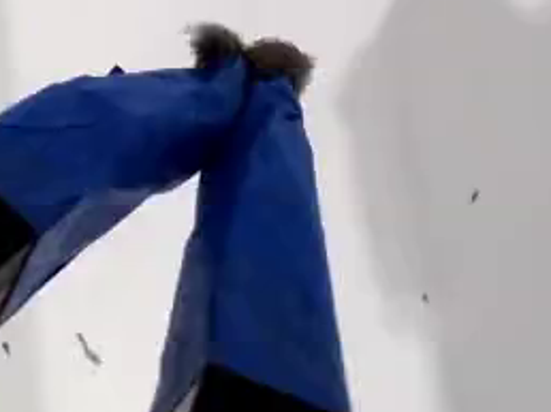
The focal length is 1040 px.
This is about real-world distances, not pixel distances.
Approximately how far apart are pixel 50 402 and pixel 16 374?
15 mm

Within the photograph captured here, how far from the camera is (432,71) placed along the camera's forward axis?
271mm

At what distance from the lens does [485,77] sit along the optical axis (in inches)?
10.45

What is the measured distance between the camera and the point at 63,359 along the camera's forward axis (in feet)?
1.076

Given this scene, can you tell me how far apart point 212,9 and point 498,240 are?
0.102 m

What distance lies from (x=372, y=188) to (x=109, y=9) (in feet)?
0.322

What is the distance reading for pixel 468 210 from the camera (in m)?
0.269

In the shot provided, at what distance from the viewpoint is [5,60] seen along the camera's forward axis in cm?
32.8

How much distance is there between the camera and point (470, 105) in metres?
0.267

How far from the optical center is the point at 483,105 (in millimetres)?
266

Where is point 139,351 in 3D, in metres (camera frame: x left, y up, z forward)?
(0.041, -0.043, 0.315)

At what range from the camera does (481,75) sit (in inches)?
10.47

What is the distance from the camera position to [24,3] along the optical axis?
32.3 centimetres

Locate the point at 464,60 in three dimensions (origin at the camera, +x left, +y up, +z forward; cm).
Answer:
(-4.8, 3.7, 26.7)

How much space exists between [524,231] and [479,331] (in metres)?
0.028

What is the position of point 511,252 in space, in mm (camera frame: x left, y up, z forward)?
(-58, -11, 265)

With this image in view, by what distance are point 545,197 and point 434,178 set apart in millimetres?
28
